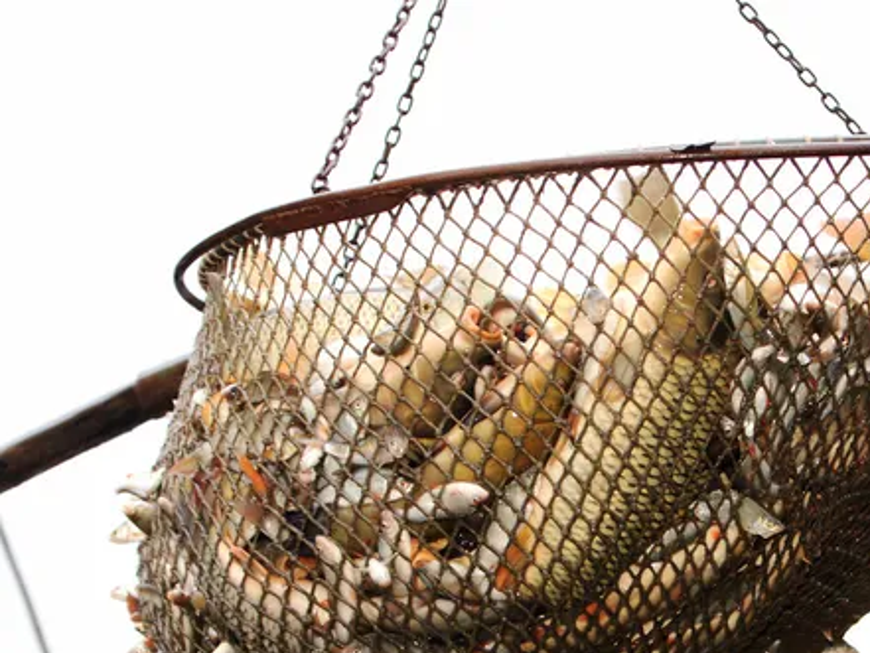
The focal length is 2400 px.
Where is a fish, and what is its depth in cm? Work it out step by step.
Location: (632, 429)
Edge pixels: (549, 602), (719, 239)
Apparent span = √((719 − 549)² + (602 − 239)²) = 401 px
Physical span ≈ 44.8 cm
Depth = focal length × physical span ÷ apparent span = 2400 × 44.8 ÷ 401 = 268.1 cm
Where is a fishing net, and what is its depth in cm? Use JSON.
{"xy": [586, 433], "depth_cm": 268.4}
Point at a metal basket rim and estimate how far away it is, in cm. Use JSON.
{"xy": [687, 152], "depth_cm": 256.2}
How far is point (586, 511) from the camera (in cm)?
270.4
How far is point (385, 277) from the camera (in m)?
2.734
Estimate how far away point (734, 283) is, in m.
2.631
